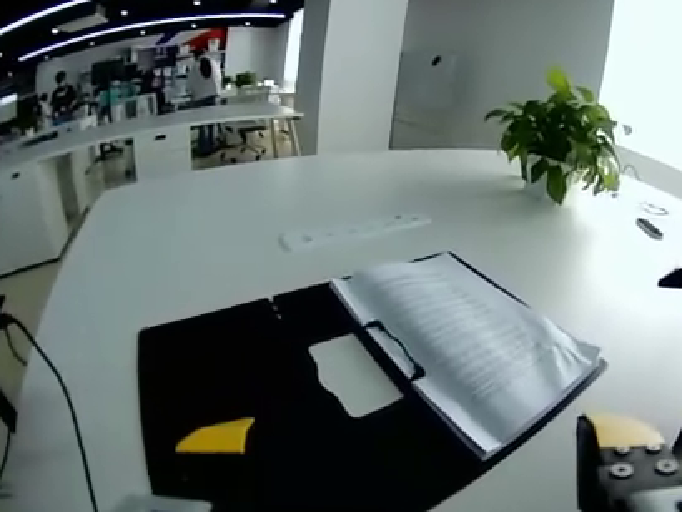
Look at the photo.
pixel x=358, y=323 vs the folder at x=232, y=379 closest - the folder at x=232, y=379
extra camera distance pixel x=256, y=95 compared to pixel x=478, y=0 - 1.7 m
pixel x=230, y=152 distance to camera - 4.3 m
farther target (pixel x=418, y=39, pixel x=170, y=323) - pixel x=418, y=39
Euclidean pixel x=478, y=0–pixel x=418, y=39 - 0.9 m
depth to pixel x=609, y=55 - 1.6 m
